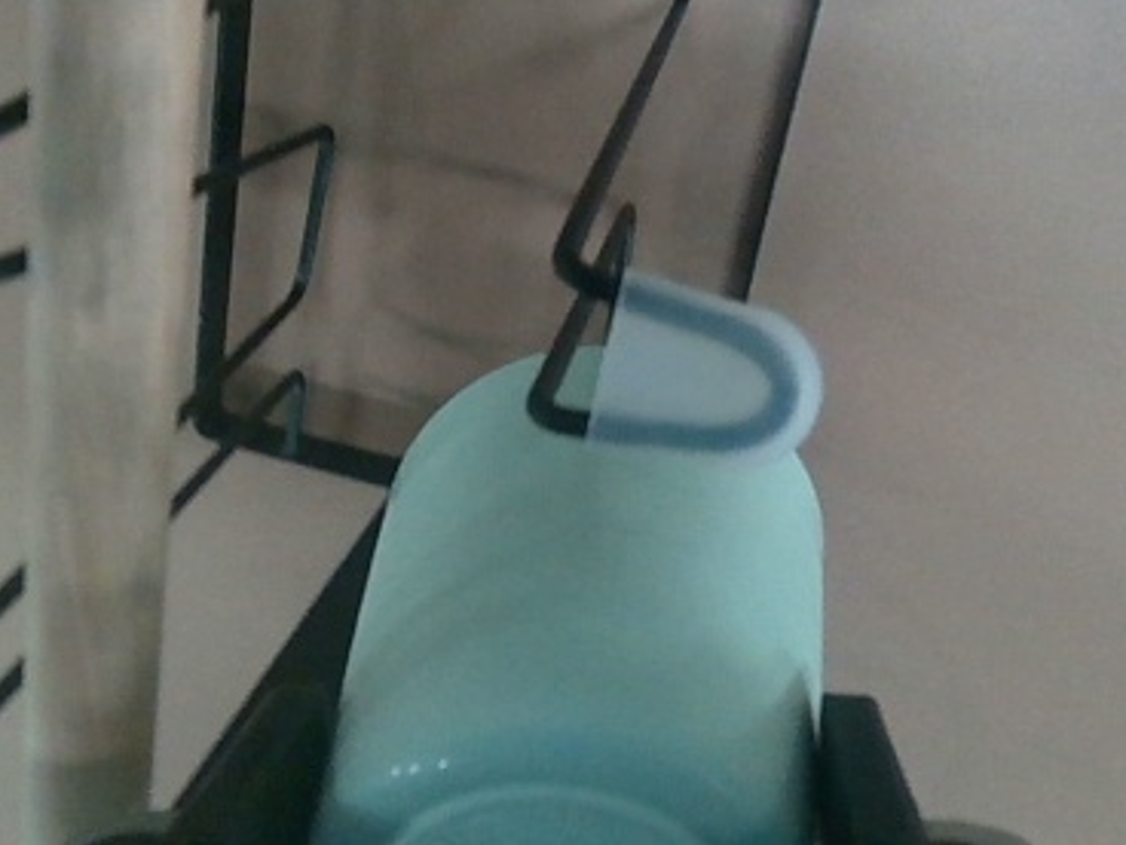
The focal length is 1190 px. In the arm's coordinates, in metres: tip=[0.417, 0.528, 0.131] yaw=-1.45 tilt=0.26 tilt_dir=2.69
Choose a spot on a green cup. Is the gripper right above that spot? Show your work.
Green cup: at (567, 717)
Going straight down, the gripper lands at: (581, 748)
Gap right in the image ~ 0.004 m
Gap up in the image ~ 0.028 m
Image right, in the arm's axes = (cos(yaw), sin(yaw)) = (cos(-1.45), sin(-1.45)) = (0.121, -0.993)
Image up, in the arm's axes = (-sin(yaw), cos(yaw)) = (0.993, 0.121)
Move = gap right * image right + gap up * image up = 0.004 * (0.121, -0.993) + 0.028 * (0.993, 0.121) = (0.028, -0.001) m
New position = tip + move = (0.417, 0.528) + (0.028, -0.001) = (0.445, 0.527) m
Length of the move = sqrt(0.028**2 + (-0.001)**2) = 0.028 m
Lined up (within 0.02 m)? 0.028 >= 0.02, so no
